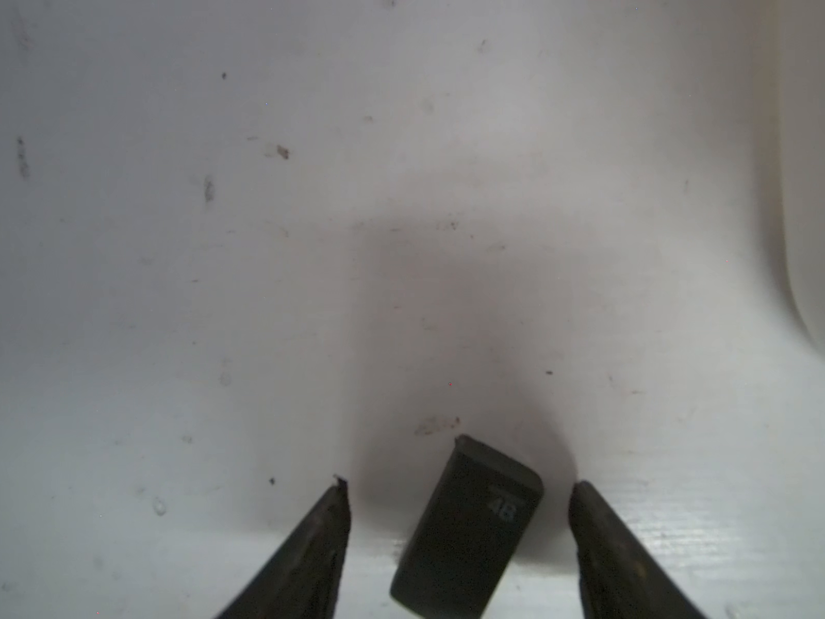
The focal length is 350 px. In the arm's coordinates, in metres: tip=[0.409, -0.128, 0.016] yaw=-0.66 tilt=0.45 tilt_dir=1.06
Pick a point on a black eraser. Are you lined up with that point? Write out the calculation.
Black eraser: at (464, 535)
Where the gripper would land: (454, 499)
Gap right in the picture ~ 0.003 m
Gap up in the picture ~ -0.008 m
Picture right, in the arm's axes = (cos(yaw), sin(yaw)) = (cos(-0.66), sin(-0.66)) = (0.790, -0.613)
Picture up, in the arm's axes = (-sin(yaw), cos(yaw)) = (0.613, 0.790)
Move = gap right * picture right + gap up * picture up = 0.003 * (0.790, -0.613) + (-0.008) * (0.613, 0.790) = (-0.003, -0.008) m
Target = tip + move = (0.409, -0.128) + (-0.003, -0.008) = (0.406, -0.136) m
Length of the move = sqrt((-0.003)**2 + (-0.008)**2) = 0.009 m
Lined up (within 0.02 m)? 0.009 < 0.02, so yes
